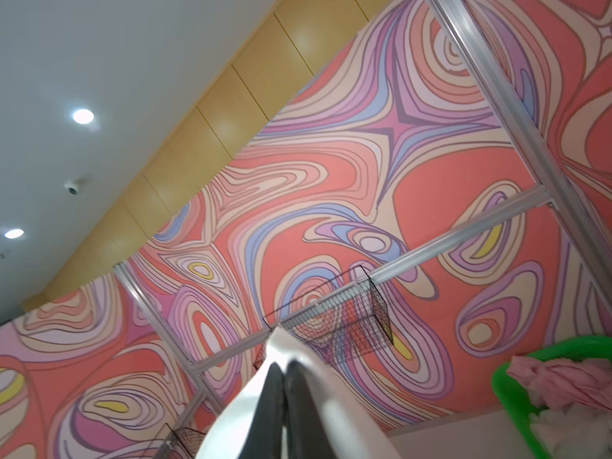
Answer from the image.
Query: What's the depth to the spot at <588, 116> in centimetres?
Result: 42.6 cm
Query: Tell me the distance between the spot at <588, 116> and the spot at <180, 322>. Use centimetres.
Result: 118.9 cm
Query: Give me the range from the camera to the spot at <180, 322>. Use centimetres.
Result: 98.5 cm
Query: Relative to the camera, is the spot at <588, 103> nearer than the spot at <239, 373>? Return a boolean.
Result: true
